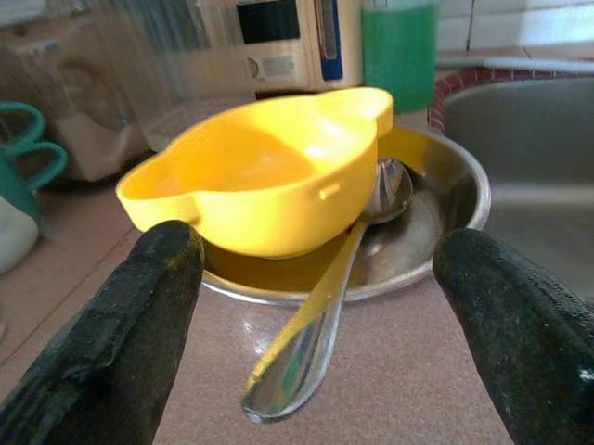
Measured across, the yellow bowl near (219, 184) comes to 11.3 cm.
The depth of the yellow bowl near (219, 184) is 21.4 cm.
